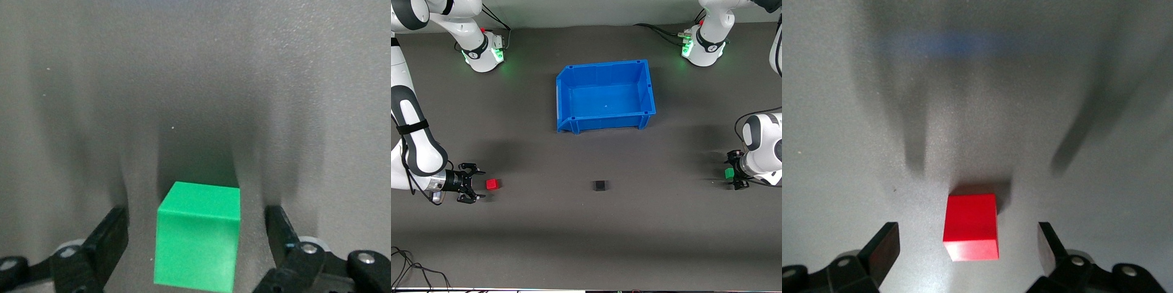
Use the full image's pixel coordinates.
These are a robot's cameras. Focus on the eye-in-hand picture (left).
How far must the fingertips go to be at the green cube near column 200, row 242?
About 4.9 centimeters.
